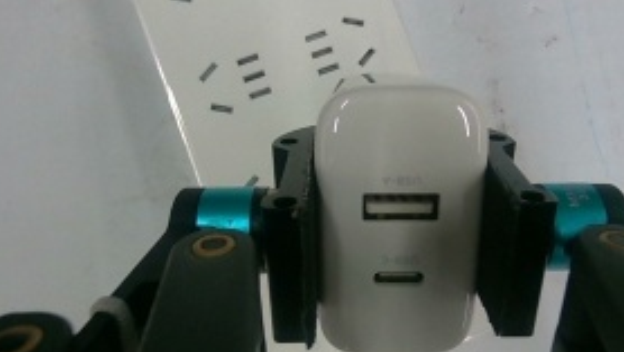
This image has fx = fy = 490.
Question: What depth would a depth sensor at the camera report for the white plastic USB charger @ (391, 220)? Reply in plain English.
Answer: Looks like 9 cm.

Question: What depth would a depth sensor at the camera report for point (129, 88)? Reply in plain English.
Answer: Looks like 20 cm.

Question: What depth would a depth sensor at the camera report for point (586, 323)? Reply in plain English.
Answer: Looks like 7 cm.

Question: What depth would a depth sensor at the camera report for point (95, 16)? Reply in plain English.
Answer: Looks like 21 cm.

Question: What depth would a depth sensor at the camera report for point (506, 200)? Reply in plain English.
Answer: Looks like 8 cm.

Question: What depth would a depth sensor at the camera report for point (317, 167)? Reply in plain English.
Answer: Looks like 10 cm.

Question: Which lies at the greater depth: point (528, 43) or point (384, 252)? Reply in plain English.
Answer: Farther: point (528, 43)

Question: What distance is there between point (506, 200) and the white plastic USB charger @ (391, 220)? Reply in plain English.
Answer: Around 2 cm, point to point.

